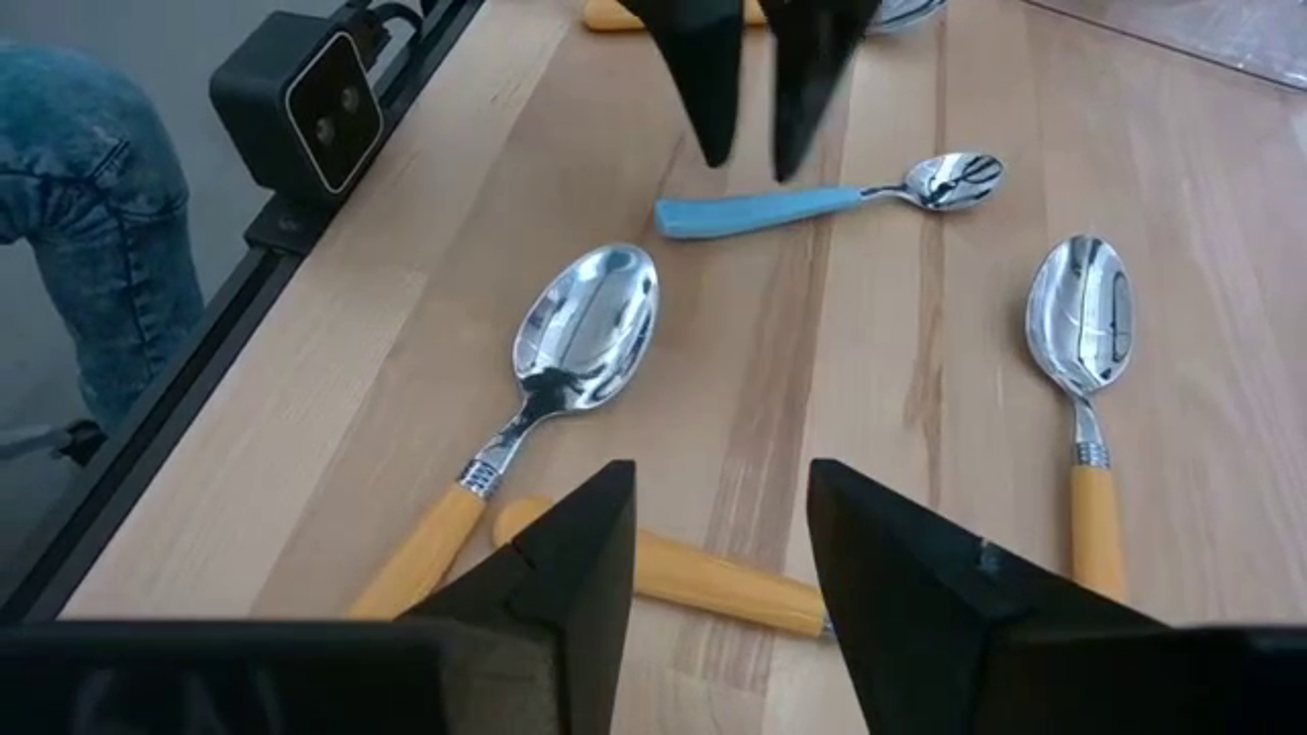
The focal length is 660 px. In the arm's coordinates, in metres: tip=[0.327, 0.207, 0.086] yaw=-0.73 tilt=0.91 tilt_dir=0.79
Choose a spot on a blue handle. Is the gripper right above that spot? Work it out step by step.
Blue handle: at (691, 217)
Spot straight below the gripper: (681, 594)
Error right in the picture ~ 0.005 m
Error up in the picture ~ 0.141 m
Picture right, in the arm's axes = (cos(yaw), sin(yaw)) = (cos(-0.73), sin(-0.73)) = (0.745, -0.667)
Picture up, in the arm's axes = (-sin(yaw), cos(yaw)) = (0.667, 0.745)
Move = error right * picture right + error up * picture up = 0.005 * (0.745, -0.667) + 0.141 * (0.667, 0.745) = (0.098, 0.102) m
New position = tip + move = (0.327, 0.207) + (0.098, 0.102) = (0.425, 0.309) m
Distance to move = sqrt(0.098**2 + 0.102**2) = 0.141 m
Lined up (within 0.02 m)? 0.141 >= 0.02, so no
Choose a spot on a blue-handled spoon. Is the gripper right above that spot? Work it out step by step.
Blue-handled spoon: at (950, 182)
Spot straight below the gripper: (681, 594)
Error right in the picture ~ 0.115 m
Error up in the picture ~ 0.169 m
Picture right, in the arm's axes = (cos(yaw), sin(yaw)) = (cos(-0.73), sin(-0.73)) = (0.745, -0.667)
Picture up, in the arm's axes = (-sin(yaw), cos(yaw)) = (0.667, 0.745)
Move = error right * picture right + error up * picture up = 0.115 * (0.745, -0.667) + 0.169 * (0.667, 0.745) = (0.198, 0.049) m
New position = tip + move = (0.327, 0.207) + (0.198, 0.049) = (0.525, 0.256) m
Distance to move = sqrt(0.198**2 + 0.049**2) = 0.204 m
Lined up (within 0.02 m)? 0.204 >= 0.02, so no
